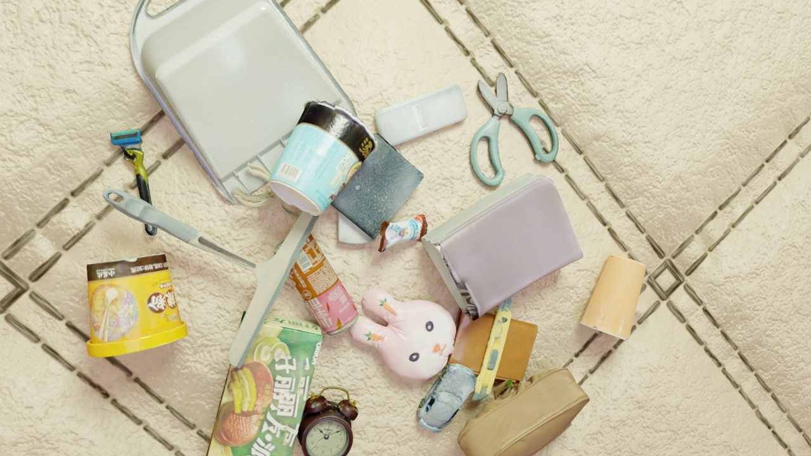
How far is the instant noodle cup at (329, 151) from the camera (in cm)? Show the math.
Edges: (348, 110), (298, 209)
Actual span across the line of sight ≈ 14.2 cm
Span in pixels = sqrt((348 - 298)^2 + (209 - 110)^2) = 111 px
Focal length ≈ 580 px
Depth = focal length * actual span / span in pixels = 580 * 14.2 / 111 = 74.2 cm
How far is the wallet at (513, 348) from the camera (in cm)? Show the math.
Edges: (455, 337), (530, 356)
Actual span across the line of sight ≈ 12.1 cm
Span in pixels = sqrt((530 - 455)^2 + (356 - 337)^2) = 77 px
Depth = focal length * actual span / span in pixels = 580 * 12.1 / 77 = 91.1 cm
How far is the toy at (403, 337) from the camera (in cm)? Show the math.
Edges: (355, 321), (448, 361)
Actual span across the line of sight ≈ 15.1 cm
Span in pixels = sqrt((448 - 355)^2 + (361 - 321)^2) = 101 px
Depth = focal length * actual span / span in pixels = 580 * 15.1 / 101 = 86.7 cm
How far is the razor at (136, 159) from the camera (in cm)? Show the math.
Edges: (127, 130), (148, 234)
Actual span across the line of sight ≈ 14.1 cm
Span in pixels = sqrt((148 - 127)^2 + (234 - 130)^2) = 106 px
Depth = focal length * actual span / span in pixels = 580 * 14.1 / 106 = 77.2 cm
